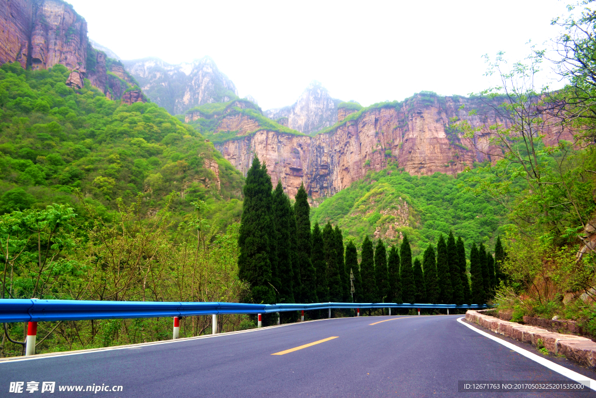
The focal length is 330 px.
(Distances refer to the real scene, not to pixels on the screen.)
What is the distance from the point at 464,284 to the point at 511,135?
98.4ft

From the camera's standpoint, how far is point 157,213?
946 cm

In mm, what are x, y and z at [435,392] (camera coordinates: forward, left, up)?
(2777, -1146, -1616)

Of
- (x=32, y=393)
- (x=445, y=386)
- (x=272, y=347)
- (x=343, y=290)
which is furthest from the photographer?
(x=343, y=290)

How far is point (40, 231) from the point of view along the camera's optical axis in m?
6.65

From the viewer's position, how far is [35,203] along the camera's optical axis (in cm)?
3070

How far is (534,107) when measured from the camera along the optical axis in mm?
13758

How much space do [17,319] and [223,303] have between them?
460 cm

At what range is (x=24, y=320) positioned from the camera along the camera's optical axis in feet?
12.4

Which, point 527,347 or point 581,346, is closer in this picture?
point 581,346

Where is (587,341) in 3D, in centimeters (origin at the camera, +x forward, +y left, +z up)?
(448, -390, -191)

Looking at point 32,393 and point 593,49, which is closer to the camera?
point 32,393

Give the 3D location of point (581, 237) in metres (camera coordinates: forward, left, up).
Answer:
(8.28, -7.07, -0.96)

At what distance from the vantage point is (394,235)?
72.3 m

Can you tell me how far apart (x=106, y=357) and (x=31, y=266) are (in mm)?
5284

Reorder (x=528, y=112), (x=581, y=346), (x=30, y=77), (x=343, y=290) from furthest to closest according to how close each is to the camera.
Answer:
(x=30, y=77) > (x=343, y=290) > (x=528, y=112) > (x=581, y=346)

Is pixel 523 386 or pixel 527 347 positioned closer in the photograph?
pixel 523 386

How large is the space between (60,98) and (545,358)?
84.6 metres

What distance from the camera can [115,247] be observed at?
8.07 m

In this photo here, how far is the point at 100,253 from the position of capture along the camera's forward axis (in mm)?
8086

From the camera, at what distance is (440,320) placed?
49.3 feet

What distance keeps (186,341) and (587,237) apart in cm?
1056

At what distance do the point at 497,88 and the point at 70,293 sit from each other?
18.4 metres
